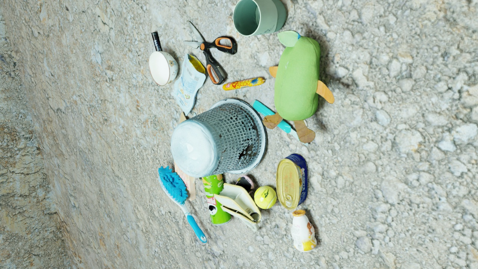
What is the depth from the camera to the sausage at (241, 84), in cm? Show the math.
Edges: (222, 87), (265, 80)
Actual size parallel to the image plane ≈ 12.1 cm
Size in the image = sqrt((265 - 222)^2 + (87 - 80)^2) = 44 px
Focal length ≈ 340 px
Depth = focal length * actual size / size in the image = 340 * 12.1 / 44 = 93.5 cm
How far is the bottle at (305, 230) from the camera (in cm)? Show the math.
Edges: (298, 209), (306, 251)
Actual size parallel to the image plane ≈ 11.6 cm
Size in the image = sqrt((306 - 298)^2 + (251 - 209)^2) = 43 px
Depth = focal length * actual size / size in the image = 340 * 11.6 / 43 = 91.7 cm
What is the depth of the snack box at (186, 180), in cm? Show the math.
Edges: (174, 161), (193, 200)
Actual size parallel to the image plane ≈ 16.1 cm
Size in the image = sqrt((193 - 174)^2 + (200 - 161)^2) = 43 px
Depth = focal length * actual size / size in the image = 340 * 16.1 / 43 = 127.3 cm
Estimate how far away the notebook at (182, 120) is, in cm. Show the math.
Edges: (182, 111), (191, 182)
Actual size parallel to the image plane ≈ 24.5 cm
Size in the image = sqrt((191 - 182)^2 + (182 - 111)^2) = 72 px
Depth = focal length * actual size / size in the image = 340 * 24.5 / 72 = 115.7 cm
